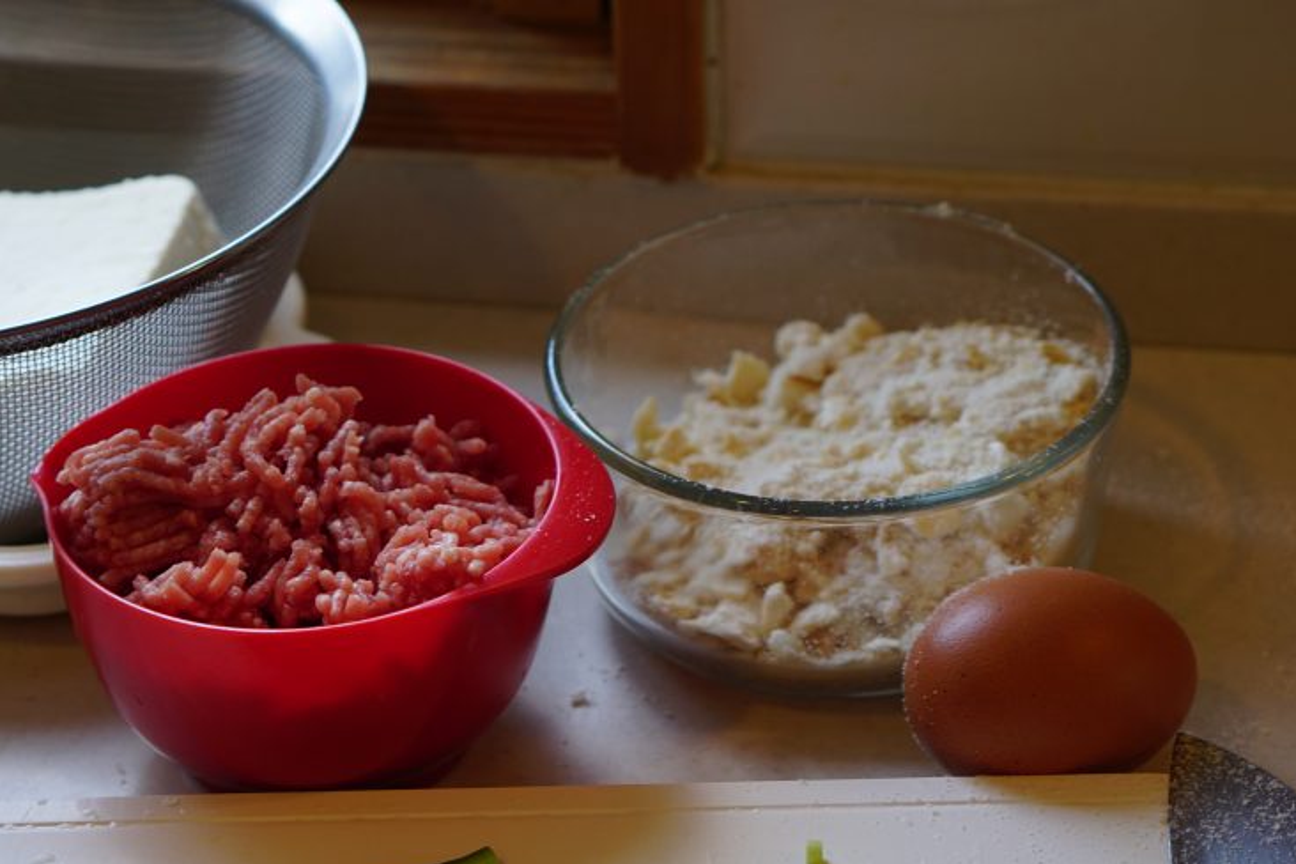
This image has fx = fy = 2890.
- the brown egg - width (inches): 1.6
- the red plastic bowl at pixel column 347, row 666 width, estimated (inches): 4.4
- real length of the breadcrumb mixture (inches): 4.6
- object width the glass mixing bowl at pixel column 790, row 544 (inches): 5.1
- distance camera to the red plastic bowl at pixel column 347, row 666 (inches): 23.0
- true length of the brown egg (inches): 2.3
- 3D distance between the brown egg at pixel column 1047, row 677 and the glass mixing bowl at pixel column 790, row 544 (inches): 2.7
